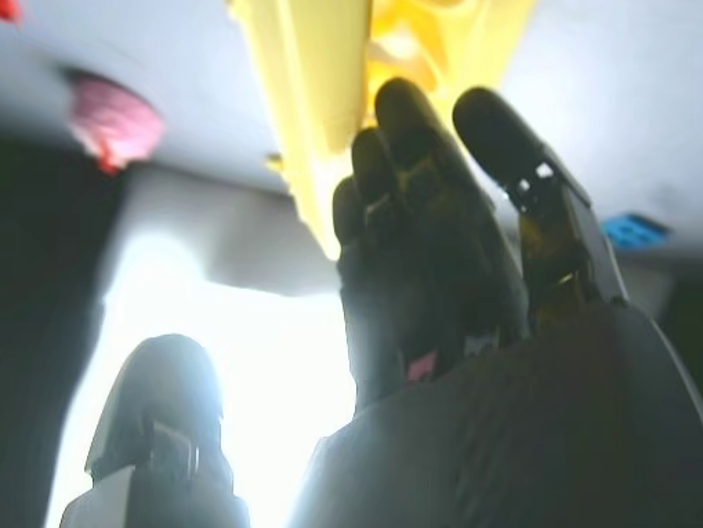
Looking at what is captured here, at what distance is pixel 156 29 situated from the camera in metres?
0.327

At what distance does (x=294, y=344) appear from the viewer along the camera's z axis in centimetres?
51.0

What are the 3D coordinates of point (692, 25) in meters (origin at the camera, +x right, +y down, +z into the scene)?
(0.148, -0.104, 0.190)

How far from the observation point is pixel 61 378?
1.791 feet

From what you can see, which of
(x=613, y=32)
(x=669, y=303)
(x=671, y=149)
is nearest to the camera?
(x=613, y=32)

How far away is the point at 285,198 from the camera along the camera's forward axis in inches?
21.69

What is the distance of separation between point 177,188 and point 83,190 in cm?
13.4

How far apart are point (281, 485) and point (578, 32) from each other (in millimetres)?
473

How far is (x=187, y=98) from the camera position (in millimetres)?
400

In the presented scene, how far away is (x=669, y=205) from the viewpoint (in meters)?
0.337

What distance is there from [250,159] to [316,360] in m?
0.220

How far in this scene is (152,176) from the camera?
580mm

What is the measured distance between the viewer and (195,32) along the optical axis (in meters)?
0.318

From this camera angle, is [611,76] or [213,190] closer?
[611,76]

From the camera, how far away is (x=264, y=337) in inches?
20.46

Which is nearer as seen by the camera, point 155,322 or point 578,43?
point 578,43

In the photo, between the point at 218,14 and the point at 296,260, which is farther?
the point at 296,260

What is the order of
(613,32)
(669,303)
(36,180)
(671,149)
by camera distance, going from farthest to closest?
(36,180) > (669,303) > (671,149) > (613,32)

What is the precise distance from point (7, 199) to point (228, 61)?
447 millimetres

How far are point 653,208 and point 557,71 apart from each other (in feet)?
0.578

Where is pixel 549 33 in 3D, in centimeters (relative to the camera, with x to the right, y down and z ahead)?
(9.7, -11.3, 22.4)

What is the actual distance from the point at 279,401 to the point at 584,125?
0.396 metres

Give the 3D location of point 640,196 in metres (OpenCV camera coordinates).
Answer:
(0.224, -0.053, 0.337)
